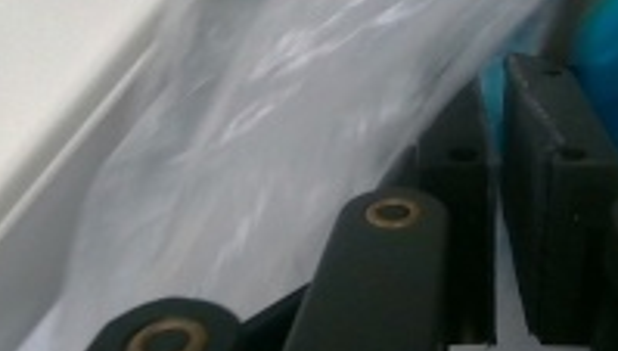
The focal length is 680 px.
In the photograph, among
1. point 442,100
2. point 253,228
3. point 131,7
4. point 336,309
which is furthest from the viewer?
point 131,7

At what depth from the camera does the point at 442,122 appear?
3.65 inches

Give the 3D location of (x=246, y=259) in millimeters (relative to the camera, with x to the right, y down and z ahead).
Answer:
(-11, 15, 129)

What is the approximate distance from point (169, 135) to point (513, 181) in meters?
0.079

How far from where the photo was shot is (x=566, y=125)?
0.083 meters

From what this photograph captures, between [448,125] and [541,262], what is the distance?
2.3 centimetres

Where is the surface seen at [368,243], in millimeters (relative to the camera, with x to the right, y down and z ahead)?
(6, 7, 73)

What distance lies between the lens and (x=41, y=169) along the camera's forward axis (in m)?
0.134

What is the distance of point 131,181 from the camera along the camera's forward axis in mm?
151

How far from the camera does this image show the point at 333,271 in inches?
2.73

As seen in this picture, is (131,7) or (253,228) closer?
(253,228)

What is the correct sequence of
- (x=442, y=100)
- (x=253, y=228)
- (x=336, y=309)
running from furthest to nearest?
1. (x=253, y=228)
2. (x=442, y=100)
3. (x=336, y=309)

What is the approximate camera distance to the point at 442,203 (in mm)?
83

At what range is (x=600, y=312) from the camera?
76mm

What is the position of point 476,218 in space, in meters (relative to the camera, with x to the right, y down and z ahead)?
(0.021, 0.006, 0.083)

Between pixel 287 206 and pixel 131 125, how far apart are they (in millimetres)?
45

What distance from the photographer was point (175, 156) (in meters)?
0.143

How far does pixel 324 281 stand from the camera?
6.8cm

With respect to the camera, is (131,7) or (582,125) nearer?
(582,125)

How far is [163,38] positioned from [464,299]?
0.095 metres

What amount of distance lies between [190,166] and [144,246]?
17 millimetres

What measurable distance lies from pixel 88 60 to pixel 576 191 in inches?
4.63

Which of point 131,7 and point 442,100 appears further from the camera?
point 131,7
